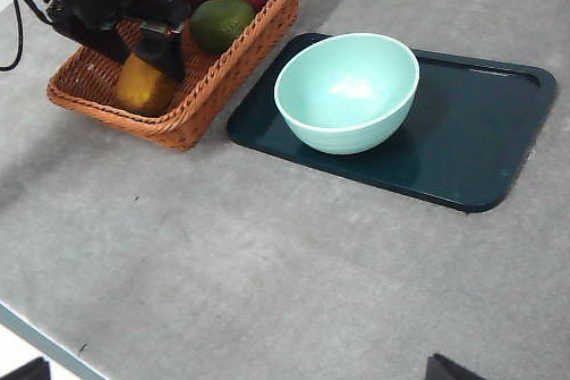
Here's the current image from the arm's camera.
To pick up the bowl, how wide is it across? 11.7cm.
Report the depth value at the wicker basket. 57.3cm.
